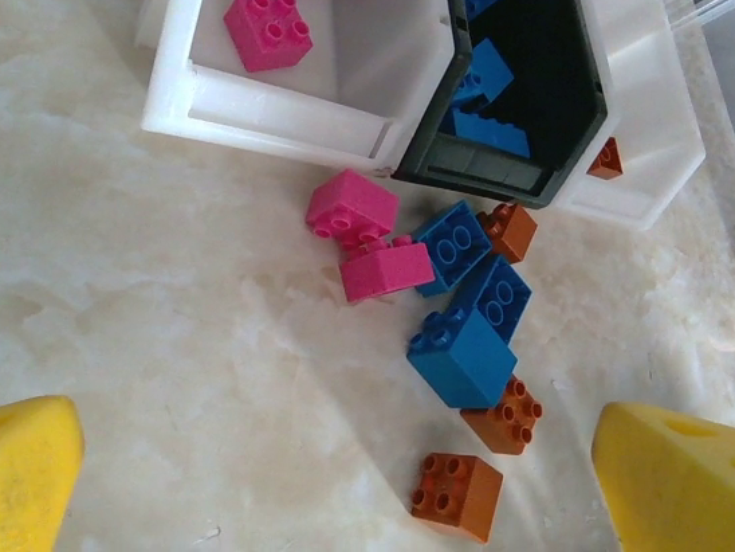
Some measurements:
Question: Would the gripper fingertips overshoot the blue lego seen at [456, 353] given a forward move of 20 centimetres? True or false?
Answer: True.

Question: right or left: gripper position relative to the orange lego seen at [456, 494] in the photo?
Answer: Left.

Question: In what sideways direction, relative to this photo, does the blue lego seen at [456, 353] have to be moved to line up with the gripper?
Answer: Left.

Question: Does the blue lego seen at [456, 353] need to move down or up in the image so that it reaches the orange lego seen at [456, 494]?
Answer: Down.

